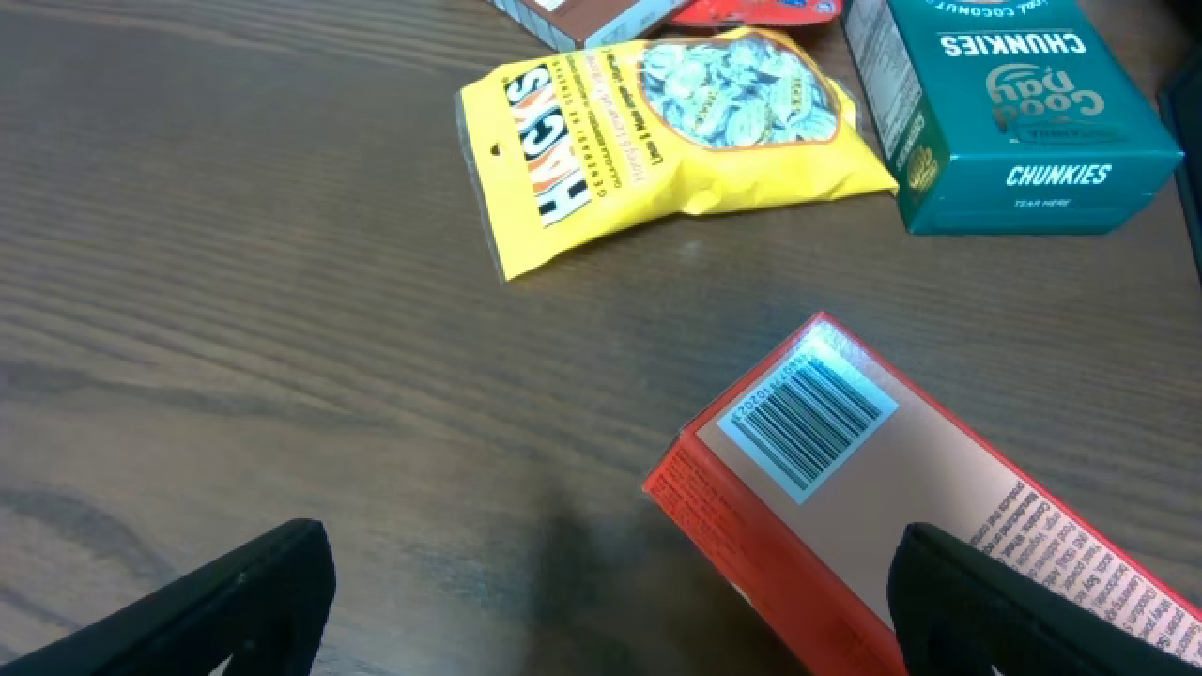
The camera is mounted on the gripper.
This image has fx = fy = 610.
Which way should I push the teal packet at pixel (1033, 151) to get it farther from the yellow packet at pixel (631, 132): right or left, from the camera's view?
right
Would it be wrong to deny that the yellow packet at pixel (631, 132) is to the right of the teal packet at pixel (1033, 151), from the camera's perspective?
no
